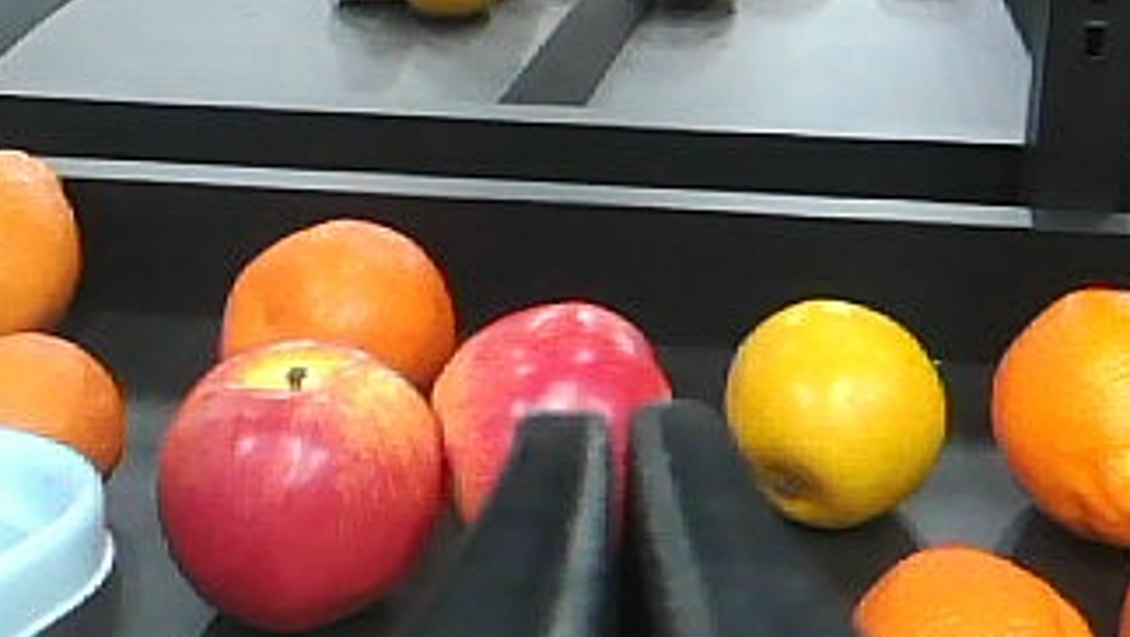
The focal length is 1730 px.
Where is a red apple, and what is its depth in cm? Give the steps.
Pixel: (302, 470)
Edges: (300, 344), (300, 628)
Span in pixels = 628 − 344 = 284 px
Physical span ≈ 9.4 cm
Depth = focal length × physical span ÷ span in pixels = 1730 × 9.4 ÷ 284 = 57.3 cm
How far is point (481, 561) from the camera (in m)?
0.094
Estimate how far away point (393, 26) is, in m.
1.289
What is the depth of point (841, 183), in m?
0.887
